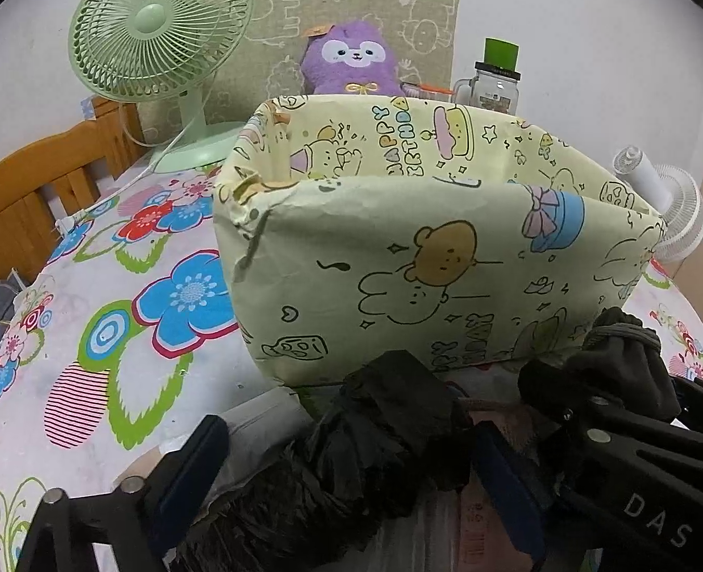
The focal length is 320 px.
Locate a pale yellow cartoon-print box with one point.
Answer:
(437, 257)

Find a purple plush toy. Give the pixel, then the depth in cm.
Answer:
[351, 57], 36.8 cm

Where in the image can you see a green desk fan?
(161, 35)

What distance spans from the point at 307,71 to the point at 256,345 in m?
0.445

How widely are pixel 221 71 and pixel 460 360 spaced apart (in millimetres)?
562

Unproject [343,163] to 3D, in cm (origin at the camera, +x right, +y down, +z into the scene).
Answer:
(-0.5, -8.6, 21.2)

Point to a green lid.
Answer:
(501, 54)

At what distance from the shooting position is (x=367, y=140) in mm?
203

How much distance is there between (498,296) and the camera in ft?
0.344

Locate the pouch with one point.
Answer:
(624, 352)

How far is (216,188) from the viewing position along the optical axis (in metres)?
0.074

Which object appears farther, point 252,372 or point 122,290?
point 122,290

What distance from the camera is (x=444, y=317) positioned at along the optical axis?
0.109 meters

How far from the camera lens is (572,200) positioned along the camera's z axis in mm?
84

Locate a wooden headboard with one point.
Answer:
(15,195)

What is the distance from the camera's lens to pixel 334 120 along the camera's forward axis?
192mm

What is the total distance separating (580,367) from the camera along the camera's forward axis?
9.2 centimetres

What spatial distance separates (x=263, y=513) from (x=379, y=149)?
215 millimetres

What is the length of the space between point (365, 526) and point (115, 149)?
63.7cm

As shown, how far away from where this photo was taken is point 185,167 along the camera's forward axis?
35.7 centimetres

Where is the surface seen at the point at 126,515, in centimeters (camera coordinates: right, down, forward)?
(-5.2, 5.0, 4.5)

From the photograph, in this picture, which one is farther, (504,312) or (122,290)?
(122,290)

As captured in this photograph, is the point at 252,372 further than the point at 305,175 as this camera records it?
No
